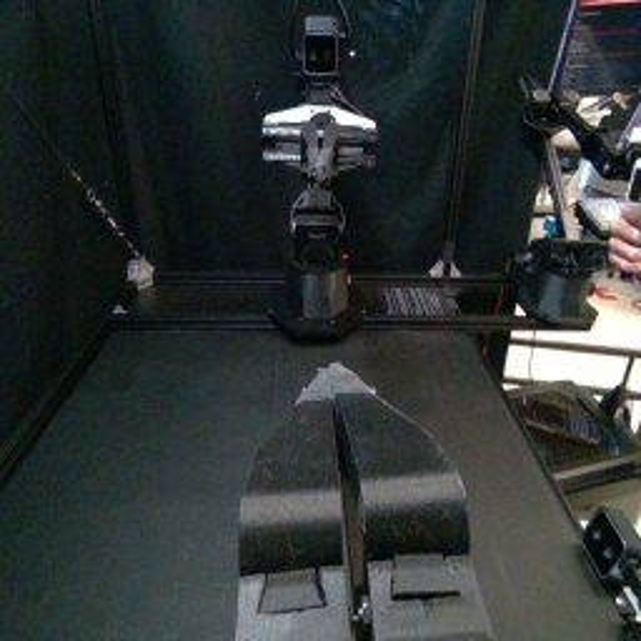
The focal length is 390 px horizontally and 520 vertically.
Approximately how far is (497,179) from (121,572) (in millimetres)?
927

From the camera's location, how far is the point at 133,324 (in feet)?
2.578

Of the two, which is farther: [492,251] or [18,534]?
[492,251]

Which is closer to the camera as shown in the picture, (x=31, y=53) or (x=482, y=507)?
(x=482, y=507)

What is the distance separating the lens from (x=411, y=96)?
0.843m

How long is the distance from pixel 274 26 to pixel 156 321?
1.667ft

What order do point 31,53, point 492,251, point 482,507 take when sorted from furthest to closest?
point 492,251 → point 31,53 → point 482,507

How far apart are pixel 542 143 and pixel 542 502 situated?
64.7 cm

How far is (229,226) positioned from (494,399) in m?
0.637

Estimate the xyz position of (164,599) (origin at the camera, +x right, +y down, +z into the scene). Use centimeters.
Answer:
(-16.5, 21.7, 41.0)

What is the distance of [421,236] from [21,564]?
33.81 inches

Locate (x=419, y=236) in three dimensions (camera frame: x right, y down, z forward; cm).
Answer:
(24.1, -16.1, 95.2)

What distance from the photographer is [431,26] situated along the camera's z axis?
2.642ft

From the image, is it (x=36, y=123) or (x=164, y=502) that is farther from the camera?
(x=36, y=123)

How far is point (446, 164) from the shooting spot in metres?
0.895

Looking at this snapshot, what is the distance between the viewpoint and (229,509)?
1.617 feet

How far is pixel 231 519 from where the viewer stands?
482 mm

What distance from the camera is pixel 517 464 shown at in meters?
0.560

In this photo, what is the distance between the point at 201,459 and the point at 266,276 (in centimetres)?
46.6

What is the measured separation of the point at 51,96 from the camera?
0.632 metres

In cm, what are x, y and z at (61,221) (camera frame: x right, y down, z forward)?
(-43.8, -13.2, 65.6)

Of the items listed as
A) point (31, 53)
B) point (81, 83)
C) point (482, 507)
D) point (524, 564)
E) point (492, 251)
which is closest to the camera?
point (524, 564)

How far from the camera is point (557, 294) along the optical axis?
0.816m
